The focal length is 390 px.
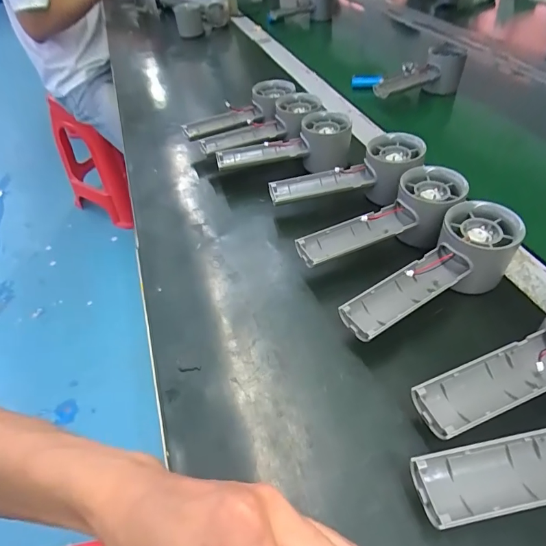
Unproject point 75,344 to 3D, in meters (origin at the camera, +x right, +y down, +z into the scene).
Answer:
(-0.633, 0.229, 1.256)

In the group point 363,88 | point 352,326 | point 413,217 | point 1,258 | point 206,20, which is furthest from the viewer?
point 1,258

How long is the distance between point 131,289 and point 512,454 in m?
1.295

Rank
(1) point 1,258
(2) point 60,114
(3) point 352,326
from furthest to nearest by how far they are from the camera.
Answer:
(1) point 1,258 > (2) point 60,114 > (3) point 352,326

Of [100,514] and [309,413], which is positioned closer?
[100,514]

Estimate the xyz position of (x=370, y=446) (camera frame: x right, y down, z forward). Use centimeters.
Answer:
(6.2, 11.0, 24.8)

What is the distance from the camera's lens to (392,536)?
0.216 meters

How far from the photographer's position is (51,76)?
3.586ft

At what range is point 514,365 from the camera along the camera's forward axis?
26.1 centimetres

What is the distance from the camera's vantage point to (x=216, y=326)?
32.2 centimetres

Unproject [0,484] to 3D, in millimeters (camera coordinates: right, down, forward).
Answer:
(-161, 125, 232)

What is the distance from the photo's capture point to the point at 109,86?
113.0 centimetres

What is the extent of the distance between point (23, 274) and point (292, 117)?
4.031 ft

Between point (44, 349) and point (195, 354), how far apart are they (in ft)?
3.808

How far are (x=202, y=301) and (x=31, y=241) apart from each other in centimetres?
131.0

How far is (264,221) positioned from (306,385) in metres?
0.199

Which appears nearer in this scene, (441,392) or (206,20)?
(441,392)

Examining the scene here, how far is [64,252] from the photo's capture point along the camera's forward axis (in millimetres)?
1346

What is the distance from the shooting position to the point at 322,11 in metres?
0.938

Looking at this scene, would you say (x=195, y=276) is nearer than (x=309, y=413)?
No

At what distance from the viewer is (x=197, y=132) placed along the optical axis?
1.645 ft

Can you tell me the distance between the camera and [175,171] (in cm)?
48.6

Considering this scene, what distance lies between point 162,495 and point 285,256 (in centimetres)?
23.8
